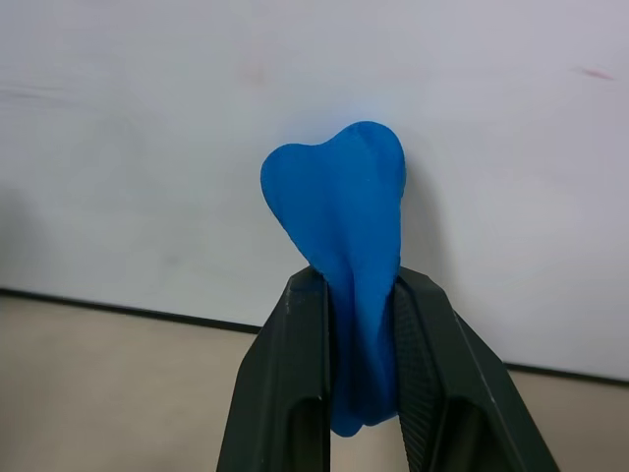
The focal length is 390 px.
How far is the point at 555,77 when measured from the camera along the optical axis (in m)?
0.095

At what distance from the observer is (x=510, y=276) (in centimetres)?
12.5

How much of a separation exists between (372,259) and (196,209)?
0.073 m

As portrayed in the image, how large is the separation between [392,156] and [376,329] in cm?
4.3

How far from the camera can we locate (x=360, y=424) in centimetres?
8.4

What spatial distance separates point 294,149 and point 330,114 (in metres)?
0.020

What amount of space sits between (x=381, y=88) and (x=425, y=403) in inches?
3.10

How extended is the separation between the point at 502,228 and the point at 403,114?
1.83 inches

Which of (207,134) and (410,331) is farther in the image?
(207,134)

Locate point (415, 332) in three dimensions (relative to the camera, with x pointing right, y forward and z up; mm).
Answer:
(19, 69, -17)

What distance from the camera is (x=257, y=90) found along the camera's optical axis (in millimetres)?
111

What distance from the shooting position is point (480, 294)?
130 mm

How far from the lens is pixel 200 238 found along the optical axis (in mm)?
139

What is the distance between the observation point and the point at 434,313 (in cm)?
7.0

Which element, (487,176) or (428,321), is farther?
(487,176)

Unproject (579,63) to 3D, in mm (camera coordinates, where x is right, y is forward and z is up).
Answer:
(65, 92, 42)

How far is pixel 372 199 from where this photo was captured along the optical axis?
93 mm

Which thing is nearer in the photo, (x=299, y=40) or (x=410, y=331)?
(x=410, y=331)

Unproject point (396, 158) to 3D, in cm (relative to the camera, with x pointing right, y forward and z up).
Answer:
(2.2, 9.8, 1.9)

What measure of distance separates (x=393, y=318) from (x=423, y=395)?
1.8 centimetres

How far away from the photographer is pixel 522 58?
0.308 feet
